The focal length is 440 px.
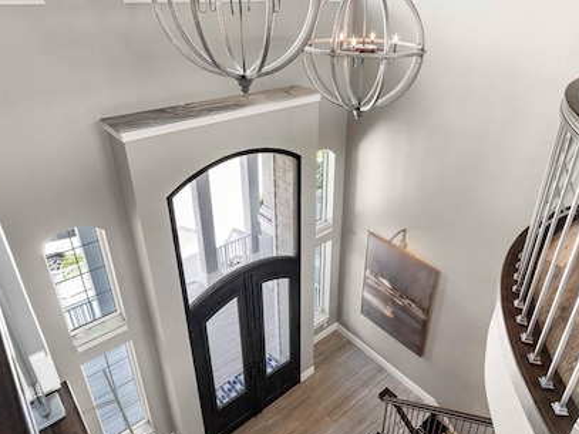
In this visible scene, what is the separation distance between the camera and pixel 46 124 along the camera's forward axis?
3.53 meters

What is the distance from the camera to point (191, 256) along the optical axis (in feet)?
16.6

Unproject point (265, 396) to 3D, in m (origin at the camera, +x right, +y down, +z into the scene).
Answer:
(-0.30, 2.37, 6.03)

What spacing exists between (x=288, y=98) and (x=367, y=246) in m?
2.59

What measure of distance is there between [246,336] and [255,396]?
939 millimetres

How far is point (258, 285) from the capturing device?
209 inches

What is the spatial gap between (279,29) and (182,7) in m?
1.07

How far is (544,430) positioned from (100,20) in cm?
386

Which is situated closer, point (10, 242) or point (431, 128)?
point (10, 242)

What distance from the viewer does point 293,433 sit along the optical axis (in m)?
5.81

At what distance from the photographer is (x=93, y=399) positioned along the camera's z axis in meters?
4.92

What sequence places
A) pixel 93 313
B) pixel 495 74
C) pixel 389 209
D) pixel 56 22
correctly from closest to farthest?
pixel 56 22 < pixel 495 74 < pixel 93 313 < pixel 389 209

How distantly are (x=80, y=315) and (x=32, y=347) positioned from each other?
246 centimetres

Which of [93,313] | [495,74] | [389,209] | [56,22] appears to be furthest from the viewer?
[389,209]

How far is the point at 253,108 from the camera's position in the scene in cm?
415

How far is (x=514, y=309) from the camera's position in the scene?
217 centimetres

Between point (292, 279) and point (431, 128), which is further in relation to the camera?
point (292, 279)

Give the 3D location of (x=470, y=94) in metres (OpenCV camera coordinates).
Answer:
(1.83, -1.24, 4.21)

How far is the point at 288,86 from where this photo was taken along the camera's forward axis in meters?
4.83

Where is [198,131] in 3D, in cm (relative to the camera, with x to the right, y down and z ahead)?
(-80, -77, 389)

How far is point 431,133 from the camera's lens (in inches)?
187

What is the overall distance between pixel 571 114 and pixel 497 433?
1514mm

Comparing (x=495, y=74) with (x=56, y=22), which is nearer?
(x=56, y=22)
